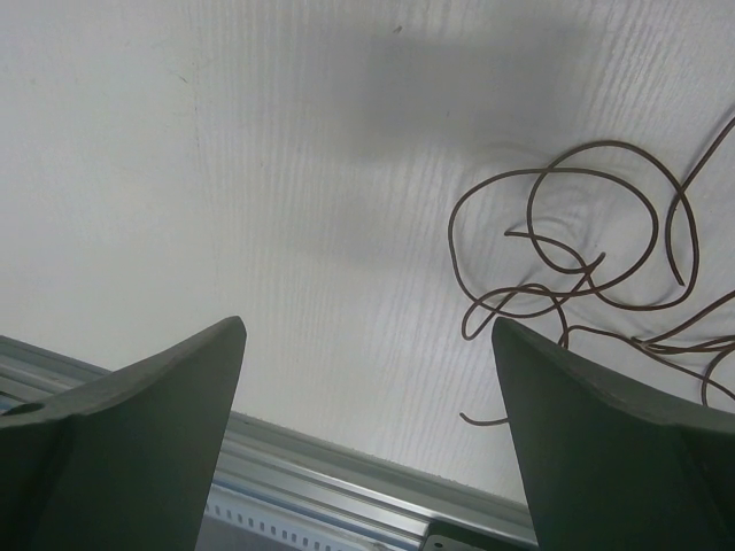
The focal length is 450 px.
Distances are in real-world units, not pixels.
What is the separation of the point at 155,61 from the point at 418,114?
12.0cm

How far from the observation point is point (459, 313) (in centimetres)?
22.6

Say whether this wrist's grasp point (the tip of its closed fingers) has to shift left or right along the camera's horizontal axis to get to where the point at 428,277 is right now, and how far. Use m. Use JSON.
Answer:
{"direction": "right", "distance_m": 0.031}

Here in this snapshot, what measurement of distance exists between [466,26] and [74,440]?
16.8 cm

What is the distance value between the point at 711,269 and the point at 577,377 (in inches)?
5.23

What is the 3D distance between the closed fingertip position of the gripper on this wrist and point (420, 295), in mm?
82

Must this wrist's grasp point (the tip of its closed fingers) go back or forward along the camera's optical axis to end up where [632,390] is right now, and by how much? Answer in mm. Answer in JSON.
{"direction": "back", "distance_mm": 63}

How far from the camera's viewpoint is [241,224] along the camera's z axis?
0.759ft

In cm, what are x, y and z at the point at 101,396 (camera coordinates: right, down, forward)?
(-5.0, 2.1, 8.3)

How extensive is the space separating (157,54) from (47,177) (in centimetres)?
11.1

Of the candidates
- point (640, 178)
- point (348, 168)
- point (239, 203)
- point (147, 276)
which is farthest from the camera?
point (147, 276)

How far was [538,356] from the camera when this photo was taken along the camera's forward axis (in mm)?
111

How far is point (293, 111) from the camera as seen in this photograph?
0.193 meters

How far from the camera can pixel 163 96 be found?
0.672 ft

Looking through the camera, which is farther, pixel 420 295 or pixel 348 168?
pixel 420 295

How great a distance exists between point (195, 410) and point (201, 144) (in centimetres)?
14.6

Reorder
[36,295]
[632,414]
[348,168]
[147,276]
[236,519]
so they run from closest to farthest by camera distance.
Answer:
1. [632,414]
2. [348,168]
3. [147,276]
4. [36,295]
5. [236,519]

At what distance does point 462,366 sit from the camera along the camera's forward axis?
9.59 inches

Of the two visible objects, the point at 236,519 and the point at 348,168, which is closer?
the point at 348,168

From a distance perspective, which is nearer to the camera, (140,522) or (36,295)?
(140,522)

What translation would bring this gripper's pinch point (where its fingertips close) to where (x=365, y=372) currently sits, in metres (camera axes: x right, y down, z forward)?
(0.000, 0.036, 0.116)

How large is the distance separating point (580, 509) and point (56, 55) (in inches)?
10.63

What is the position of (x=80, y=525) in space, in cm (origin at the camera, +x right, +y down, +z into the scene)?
(-4.6, 3.9, 7.0)

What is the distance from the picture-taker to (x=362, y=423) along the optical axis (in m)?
0.291

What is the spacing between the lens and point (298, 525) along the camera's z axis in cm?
38.3

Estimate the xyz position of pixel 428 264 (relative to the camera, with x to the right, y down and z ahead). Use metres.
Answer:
(0.029, -0.008, 0.215)

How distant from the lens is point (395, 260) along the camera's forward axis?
0.218 meters
